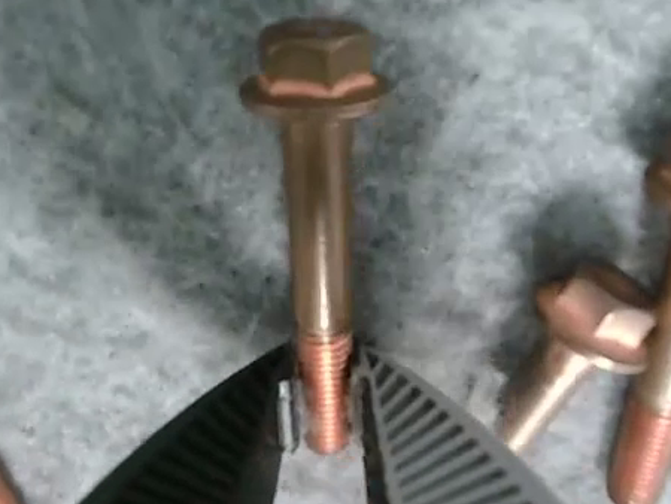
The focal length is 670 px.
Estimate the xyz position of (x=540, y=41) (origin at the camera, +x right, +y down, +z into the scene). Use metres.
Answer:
(0.030, -0.030, 0.098)

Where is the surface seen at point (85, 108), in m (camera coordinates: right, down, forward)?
(-0.038, -0.022, 0.105)

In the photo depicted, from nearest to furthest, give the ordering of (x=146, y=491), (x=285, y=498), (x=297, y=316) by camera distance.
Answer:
(x=146, y=491), (x=297, y=316), (x=285, y=498)

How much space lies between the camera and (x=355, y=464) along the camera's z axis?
0.13m

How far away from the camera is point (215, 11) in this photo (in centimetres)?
9.8

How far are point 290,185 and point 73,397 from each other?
0.06 metres

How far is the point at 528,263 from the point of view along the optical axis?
112mm

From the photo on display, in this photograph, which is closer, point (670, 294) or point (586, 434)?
point (670, 294)

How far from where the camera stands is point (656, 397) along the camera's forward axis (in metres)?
0.11

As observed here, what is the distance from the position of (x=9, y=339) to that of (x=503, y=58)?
0.321 feet

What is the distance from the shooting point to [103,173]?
4.29 inches

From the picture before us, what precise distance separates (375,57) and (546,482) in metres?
0.09

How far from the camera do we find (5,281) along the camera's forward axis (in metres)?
0.12

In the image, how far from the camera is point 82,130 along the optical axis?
106mm

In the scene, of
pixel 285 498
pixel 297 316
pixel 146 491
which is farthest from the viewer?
pixel 285 498

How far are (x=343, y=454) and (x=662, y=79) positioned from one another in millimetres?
86

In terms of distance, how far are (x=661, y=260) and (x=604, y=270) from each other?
0.01 meters

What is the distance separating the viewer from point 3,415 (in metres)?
0.13

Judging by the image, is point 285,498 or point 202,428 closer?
point 202,428

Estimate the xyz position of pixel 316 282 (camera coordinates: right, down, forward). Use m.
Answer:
(-0.003, 0.005, 0.106)

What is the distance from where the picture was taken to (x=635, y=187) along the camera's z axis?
0.11 m

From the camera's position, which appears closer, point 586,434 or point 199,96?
point 199,96

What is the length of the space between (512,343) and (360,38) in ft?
0.20
